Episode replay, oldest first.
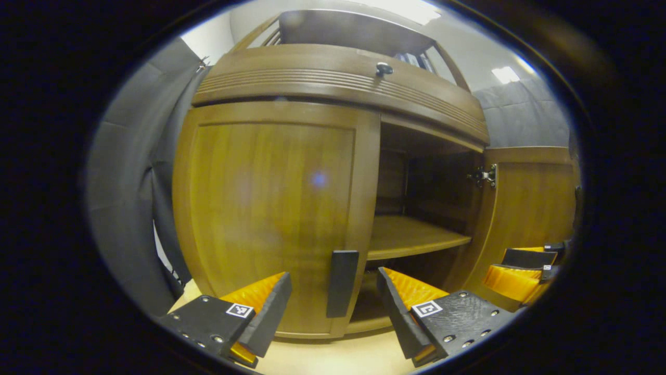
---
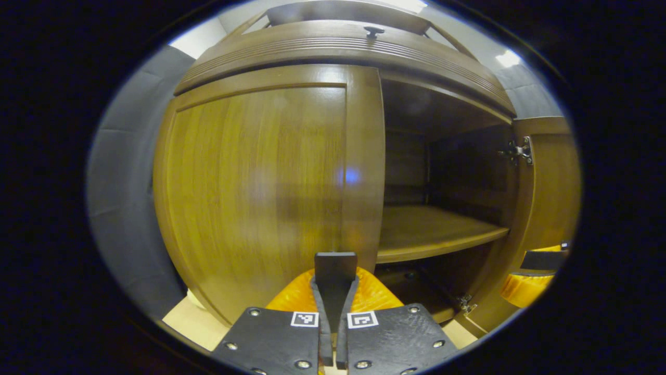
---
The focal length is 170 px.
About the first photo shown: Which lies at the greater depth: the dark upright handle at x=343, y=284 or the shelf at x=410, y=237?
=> The farther one is the shelf.
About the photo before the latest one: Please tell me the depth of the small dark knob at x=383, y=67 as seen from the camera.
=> 19.5 cm.
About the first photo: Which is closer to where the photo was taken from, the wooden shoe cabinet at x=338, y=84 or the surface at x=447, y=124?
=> The wooden shoe cabinet at x=338, y=84 is nearer.
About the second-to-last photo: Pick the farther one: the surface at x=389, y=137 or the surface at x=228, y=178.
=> the surface at x=389, y=137
